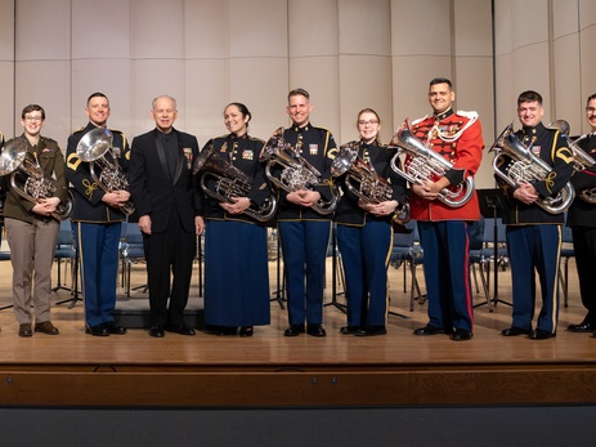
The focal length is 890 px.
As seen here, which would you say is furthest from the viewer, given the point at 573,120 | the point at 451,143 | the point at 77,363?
the point at 573,120

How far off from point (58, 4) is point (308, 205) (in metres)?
9.53

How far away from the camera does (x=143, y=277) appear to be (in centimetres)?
1037

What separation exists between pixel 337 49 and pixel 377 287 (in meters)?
9.07

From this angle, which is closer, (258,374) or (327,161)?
(258,374)

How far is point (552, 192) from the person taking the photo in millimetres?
5550

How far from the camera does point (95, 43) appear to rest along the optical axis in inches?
537

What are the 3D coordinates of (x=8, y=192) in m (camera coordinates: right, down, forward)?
(-1.82, -0.19, 5.45)

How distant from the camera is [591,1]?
471 inches

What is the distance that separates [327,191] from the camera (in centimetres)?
559

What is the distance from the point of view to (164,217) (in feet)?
18.2

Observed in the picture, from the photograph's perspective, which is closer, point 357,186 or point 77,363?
point 77,363

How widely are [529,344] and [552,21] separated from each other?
8.89m

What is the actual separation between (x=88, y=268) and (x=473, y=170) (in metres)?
2.44

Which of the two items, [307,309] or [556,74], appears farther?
[556,74]

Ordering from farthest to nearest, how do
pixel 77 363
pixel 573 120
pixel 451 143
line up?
pixel 573 120
pixel 451 143
pixel 77 363

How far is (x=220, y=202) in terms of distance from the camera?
5535 millimetres

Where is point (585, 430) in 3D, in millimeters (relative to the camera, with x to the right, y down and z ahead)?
(1311, 951, 4413)

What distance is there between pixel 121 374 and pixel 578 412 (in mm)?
2149

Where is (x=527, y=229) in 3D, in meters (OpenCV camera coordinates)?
(1.38, 0.03, 5.67)

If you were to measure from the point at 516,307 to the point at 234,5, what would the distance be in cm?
943

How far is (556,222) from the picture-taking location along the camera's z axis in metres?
5.61

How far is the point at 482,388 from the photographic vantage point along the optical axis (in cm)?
439
